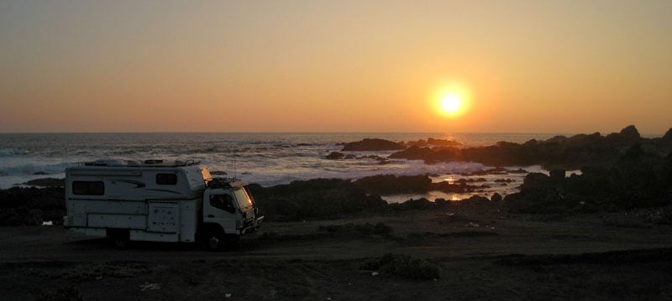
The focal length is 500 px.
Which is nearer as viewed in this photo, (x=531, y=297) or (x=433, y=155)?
(x=531, y=297)

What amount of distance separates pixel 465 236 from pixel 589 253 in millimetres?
4168

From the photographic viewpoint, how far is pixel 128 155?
68312 millimetres

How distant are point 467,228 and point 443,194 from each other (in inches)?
604

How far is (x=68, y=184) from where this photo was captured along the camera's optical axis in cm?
1406

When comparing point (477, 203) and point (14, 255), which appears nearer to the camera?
point (14, 255)

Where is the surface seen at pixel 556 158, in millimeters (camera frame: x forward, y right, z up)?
(59438, 26253, -900)

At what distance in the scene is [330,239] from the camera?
51.0 feet

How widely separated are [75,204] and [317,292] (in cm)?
807

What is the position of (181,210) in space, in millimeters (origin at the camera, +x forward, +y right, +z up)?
(13586, -4195, -1623)

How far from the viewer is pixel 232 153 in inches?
3002

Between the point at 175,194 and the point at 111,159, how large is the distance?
2788mm

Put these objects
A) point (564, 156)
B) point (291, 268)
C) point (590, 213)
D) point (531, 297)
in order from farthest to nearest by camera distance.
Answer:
point (564, 156) > point (590, 213) > point (291, 268) > point (531, 297)

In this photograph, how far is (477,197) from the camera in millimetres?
25469

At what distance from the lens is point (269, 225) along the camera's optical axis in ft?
61.2

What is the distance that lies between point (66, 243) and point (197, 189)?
4780 millimetres

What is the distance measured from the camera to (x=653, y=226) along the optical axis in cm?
1692

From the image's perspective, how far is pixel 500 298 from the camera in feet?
31.8

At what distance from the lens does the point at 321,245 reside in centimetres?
1474

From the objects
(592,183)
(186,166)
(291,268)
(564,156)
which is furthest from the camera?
(564,156)

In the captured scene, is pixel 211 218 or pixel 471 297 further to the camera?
pixel 211 218

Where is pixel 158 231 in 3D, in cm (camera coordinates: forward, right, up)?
(1372, -488, -224)

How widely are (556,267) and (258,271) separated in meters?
6.93
